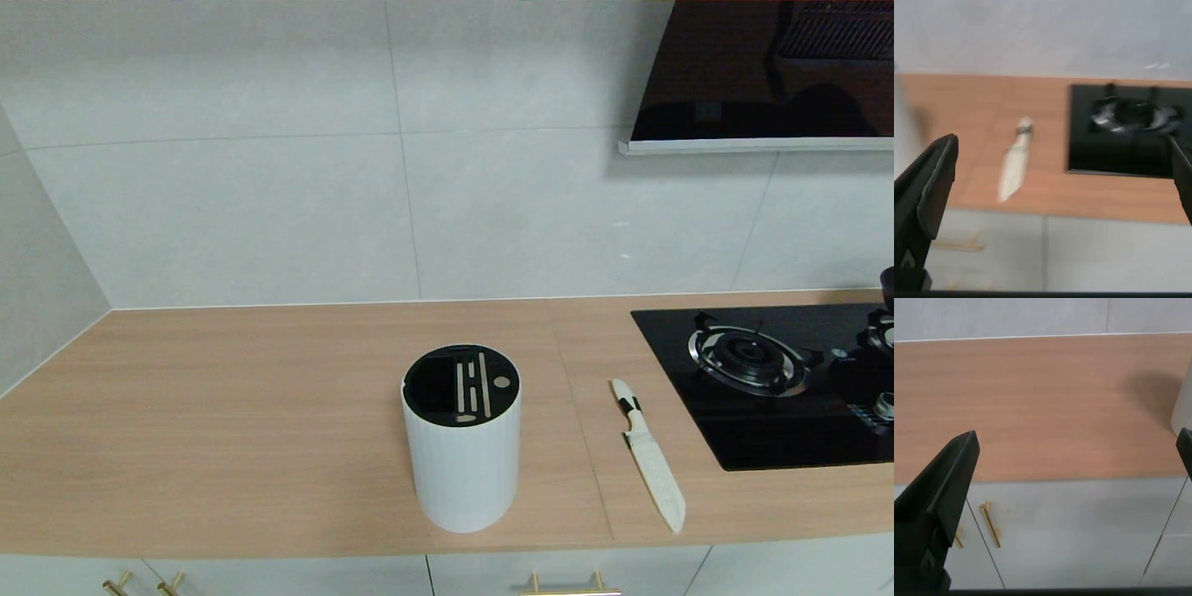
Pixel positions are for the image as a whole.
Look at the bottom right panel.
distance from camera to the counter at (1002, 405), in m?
0.590 meters
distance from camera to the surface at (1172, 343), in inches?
32.4 inches
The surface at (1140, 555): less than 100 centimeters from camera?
yes
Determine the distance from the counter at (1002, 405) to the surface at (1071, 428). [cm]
16.6 centimeters
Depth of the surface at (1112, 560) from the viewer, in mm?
713 millimeters
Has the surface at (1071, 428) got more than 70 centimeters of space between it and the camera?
no
